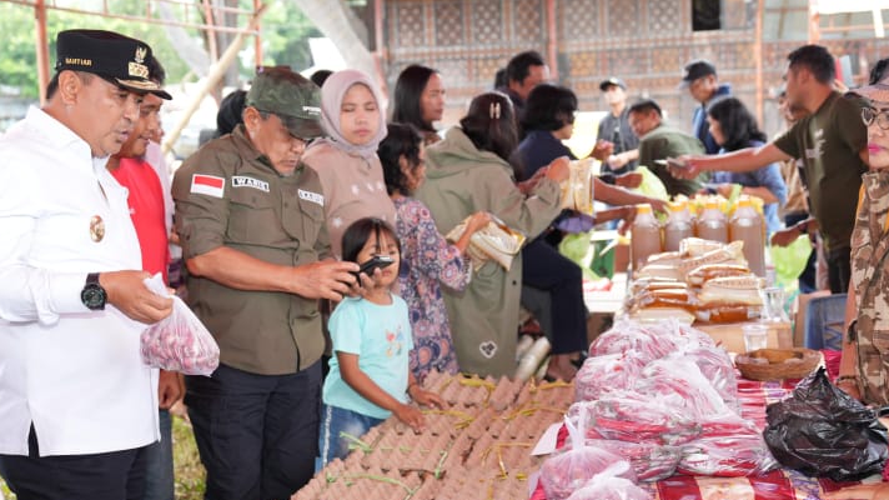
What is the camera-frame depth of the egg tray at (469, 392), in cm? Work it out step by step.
Edges: (425, 386), (523, 391)
True span parallel to the image plane ~ 33.4 cm
Apparent span = sqrt((523 - 425)**2 + (391 - 386)**2) = 98 px
Focal length ~ 1000 px
Depth = focal length * true span / apparent span = 1000 * 33.4 / 98 = 340.8 cm
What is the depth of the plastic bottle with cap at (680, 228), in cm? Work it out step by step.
Edges: (678, 201), (678, 249)
True span parallel to the image plane ~ 24.1 cm
Apparent span = 249 - 201 = 48 px
Depth = focal length * true span / apparent span = 1000 * 24.1 / 48 = 502.1 cm
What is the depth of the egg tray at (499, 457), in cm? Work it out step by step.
Edges: (461, 460), (534, 458)
True span parallel to the image plane ~ 20.0 cm
Apparent span = sqrt((534 - 461)**2 + (460 - 458)**2) = 73 px
Depth = focal length * true span / apparent span = 1000 * 20.0 / 73 = 274.0 cm
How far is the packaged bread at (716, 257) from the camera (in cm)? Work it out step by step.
Edges: (678, 262), (743, 251)
True span parallel to the image plane ~ 27.7 cm
Apparent span = sqrt((743 - 678)**2 + (262 - 251)**2) = 66 px
Depth = focal length * true span / apparent span = 1000 * 27.7 / 66 = 419.7 cm
